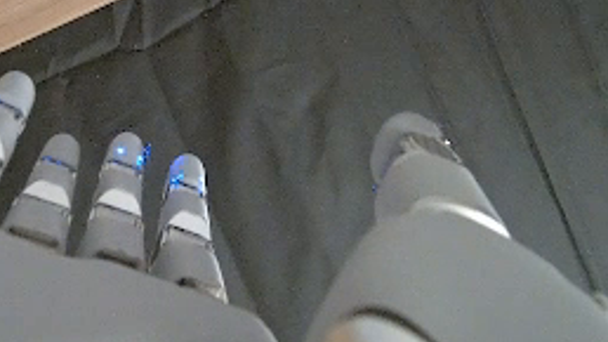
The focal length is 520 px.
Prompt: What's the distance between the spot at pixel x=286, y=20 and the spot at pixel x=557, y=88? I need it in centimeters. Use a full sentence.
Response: The spot at pixel x=557, y=88 lies at a distance from the spot at pixel x=286, y=20 of about 32.3 centimetres.

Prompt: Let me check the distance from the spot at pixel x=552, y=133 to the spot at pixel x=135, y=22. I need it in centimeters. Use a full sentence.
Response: The spot at pixel x=552, y=133 and the spot at pixel x=135, y=22 are 49.8 centimetres apart.

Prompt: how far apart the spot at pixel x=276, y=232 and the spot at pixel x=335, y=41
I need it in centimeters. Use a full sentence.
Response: Measured in 3D, the distance from the spot at pixel x=276, y=232 to the spot at pixel x=335, y=41 is 21.6 centimetres.

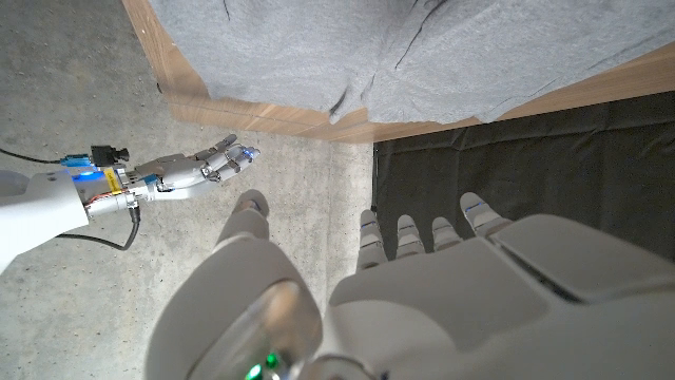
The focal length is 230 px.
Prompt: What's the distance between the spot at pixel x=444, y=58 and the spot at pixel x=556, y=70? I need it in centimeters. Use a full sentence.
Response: The spot at pixel x=556, y=70 lies at a distance from the spot at pixel x=444, y=58 of about 14.1 centimetres.

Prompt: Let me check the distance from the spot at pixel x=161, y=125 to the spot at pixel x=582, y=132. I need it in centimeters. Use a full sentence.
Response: The spot at pixel x=161, y=125 and the spot at pixel x=582, y=132 are 111.4 centimetres apart.

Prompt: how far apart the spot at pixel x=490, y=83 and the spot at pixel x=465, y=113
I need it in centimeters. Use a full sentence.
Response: Measured in 3D, the distance from the spot at pixel x=490, y=83 to the spot at pixel x=465, y=113 is 14.0 centimetres.

